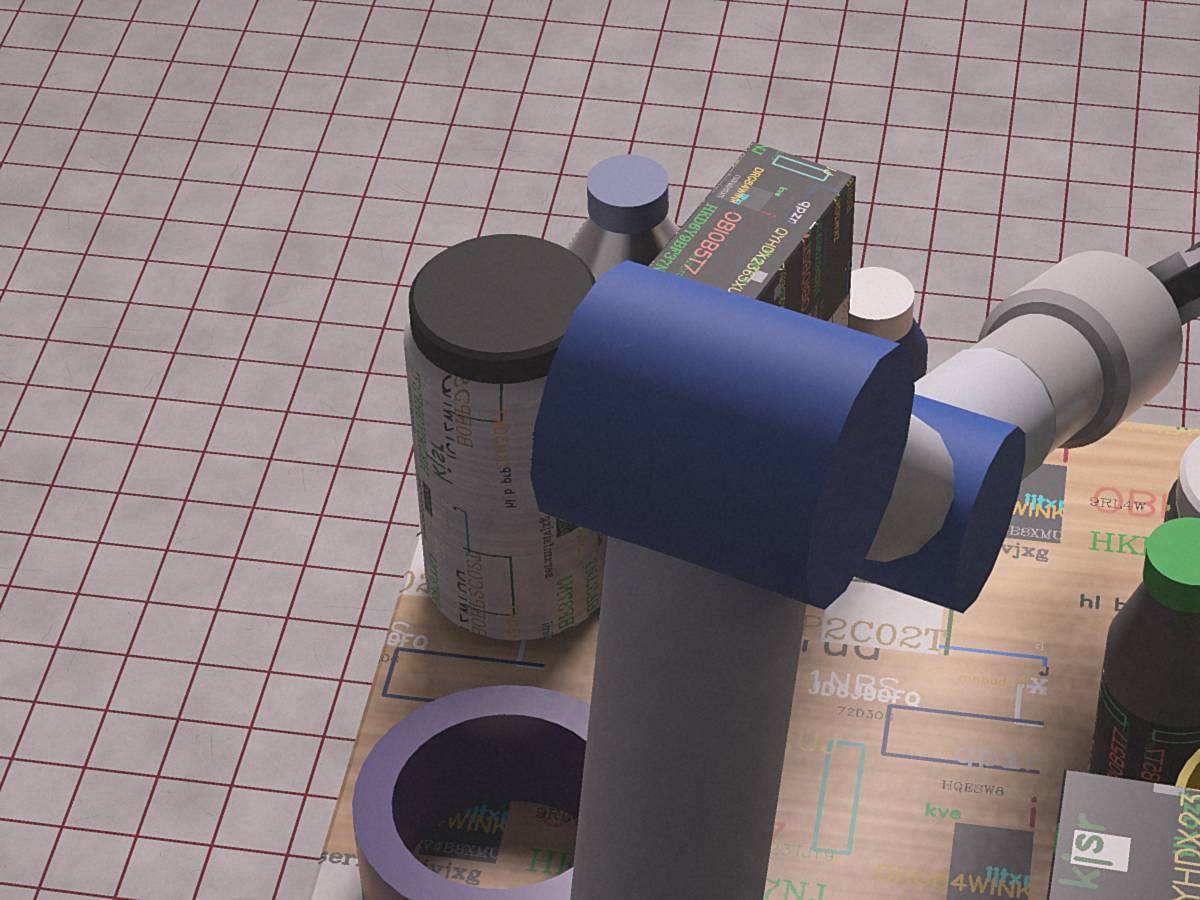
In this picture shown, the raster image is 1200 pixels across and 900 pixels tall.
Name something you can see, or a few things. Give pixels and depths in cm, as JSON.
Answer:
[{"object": "jar", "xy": [484, 433], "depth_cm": 106.6}]

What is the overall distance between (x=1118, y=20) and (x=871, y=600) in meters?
1.368

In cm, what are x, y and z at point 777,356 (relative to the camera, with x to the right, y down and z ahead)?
(3.9, -2.0, 66.0)

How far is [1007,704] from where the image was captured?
3.678ft

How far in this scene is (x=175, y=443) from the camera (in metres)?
2.107

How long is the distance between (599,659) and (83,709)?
1268 mm

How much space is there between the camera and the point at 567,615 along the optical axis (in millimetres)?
1139

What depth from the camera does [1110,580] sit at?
1164 mm

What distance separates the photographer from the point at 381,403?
213.1 centimetres

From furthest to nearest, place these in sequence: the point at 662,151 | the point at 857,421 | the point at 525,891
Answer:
the point at 662,151, the point at 525,891, the point at 857,421

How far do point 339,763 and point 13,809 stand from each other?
0.665 feet

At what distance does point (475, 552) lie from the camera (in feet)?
3.647

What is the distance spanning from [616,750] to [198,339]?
150.5 centimetres

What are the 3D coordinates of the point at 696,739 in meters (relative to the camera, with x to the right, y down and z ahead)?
(0.022, 0.067, 0.703)

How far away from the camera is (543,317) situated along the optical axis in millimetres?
1057

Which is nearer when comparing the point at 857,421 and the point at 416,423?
the point at 857,421

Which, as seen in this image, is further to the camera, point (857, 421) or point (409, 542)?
point (409, 542)

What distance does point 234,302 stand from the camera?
2211 mm
